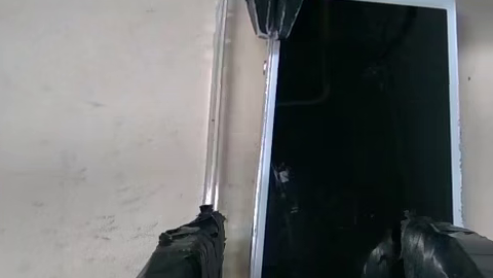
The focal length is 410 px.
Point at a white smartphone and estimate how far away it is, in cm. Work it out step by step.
Position in the image: (361, 142)
Endpoints: (261, 153), (459, 168)
Apparent size = sqrt((459 - 261)^2 + (168 - 153)^2) = 199 px
Real size ≈ 5.4 cm
Depth = focal length * real size / apparent size = 410 * 5.4 / 199 = 11.1 cm
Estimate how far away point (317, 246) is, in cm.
10.4
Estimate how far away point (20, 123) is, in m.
0.12
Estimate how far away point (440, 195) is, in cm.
10.8
